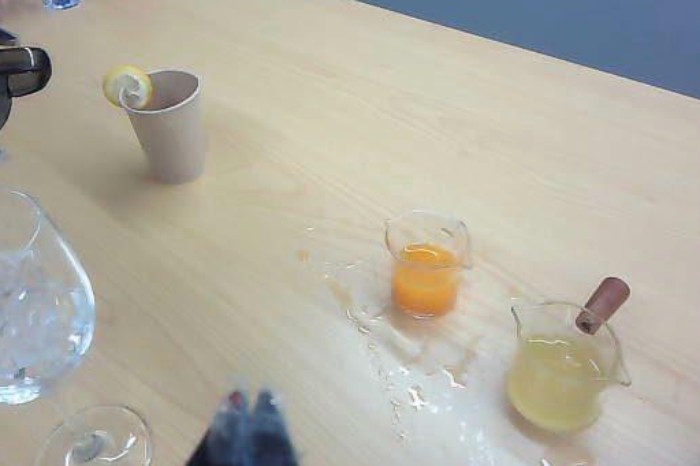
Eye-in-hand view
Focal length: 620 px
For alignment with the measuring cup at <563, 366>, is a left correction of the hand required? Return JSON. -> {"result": false}
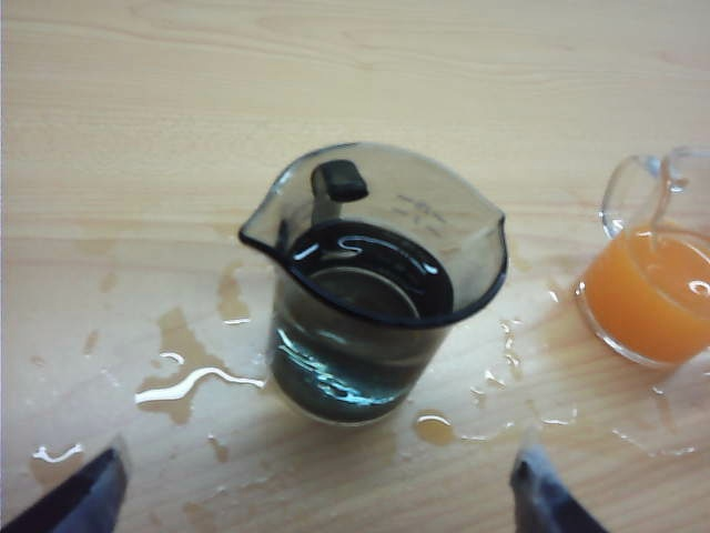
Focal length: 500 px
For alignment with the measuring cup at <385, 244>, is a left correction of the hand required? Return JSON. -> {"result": false}
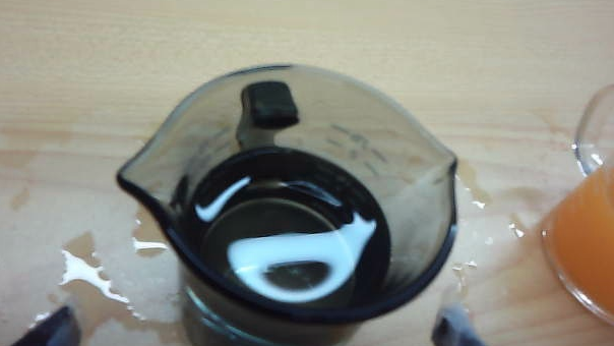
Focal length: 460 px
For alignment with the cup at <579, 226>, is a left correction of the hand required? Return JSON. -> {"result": false}
